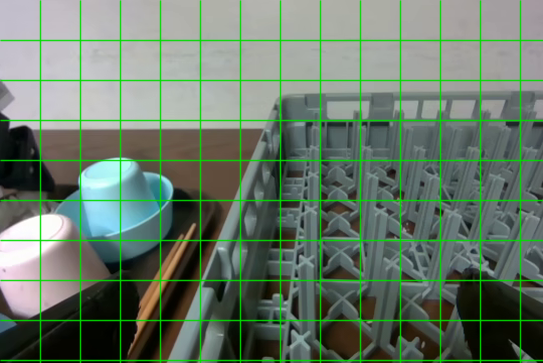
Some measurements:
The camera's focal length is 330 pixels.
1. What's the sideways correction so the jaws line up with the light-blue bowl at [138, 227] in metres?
0.151 left
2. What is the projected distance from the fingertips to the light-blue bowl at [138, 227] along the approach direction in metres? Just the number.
0.199
